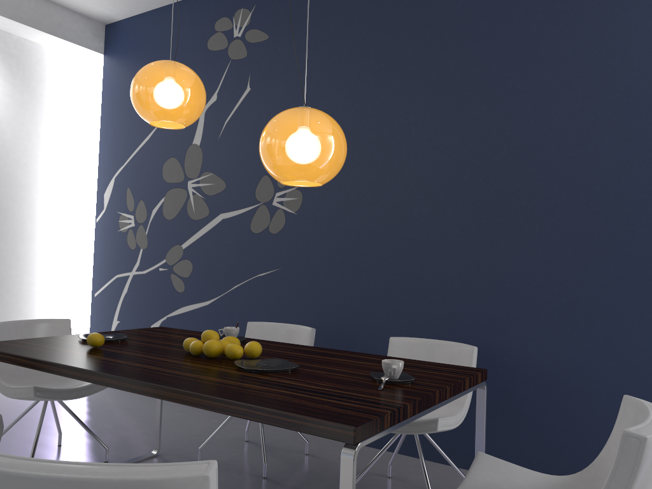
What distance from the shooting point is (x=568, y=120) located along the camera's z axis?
3185 mm

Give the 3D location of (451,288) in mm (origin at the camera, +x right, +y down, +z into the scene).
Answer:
(778, 275, 3511)

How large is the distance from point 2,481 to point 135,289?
4.24 meters

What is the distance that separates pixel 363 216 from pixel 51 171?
335 centimetres

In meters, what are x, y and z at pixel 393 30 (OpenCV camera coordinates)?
(0.46, -1.45, 3.82)

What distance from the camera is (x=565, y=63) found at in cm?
321

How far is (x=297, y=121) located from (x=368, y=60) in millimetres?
1992

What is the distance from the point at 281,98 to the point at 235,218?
100cm

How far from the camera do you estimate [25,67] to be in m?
5.23

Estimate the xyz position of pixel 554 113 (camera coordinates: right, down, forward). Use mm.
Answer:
(1306, -749, 3231)

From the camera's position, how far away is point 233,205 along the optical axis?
4542 mm

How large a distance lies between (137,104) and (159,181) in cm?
246

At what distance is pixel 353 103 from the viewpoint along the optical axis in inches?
156

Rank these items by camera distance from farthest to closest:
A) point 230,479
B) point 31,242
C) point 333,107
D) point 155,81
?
point 31,242
point 333,107
point 230,479
point 155,81

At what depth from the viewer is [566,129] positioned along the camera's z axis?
10.5 ft

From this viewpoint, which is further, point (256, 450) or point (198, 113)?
point (256, 450)

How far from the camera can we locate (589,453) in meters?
3.04

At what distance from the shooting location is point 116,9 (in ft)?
17.2

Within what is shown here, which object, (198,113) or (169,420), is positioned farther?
(169,420)

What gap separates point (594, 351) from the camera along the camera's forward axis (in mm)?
3056

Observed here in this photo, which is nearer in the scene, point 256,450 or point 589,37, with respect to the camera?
point 589,37

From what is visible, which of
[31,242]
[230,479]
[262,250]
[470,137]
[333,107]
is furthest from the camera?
[31,242]

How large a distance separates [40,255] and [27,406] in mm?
1520
